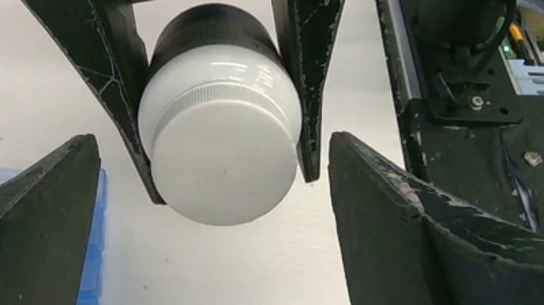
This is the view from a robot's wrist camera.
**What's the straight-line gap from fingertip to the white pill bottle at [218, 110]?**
1.9 cm

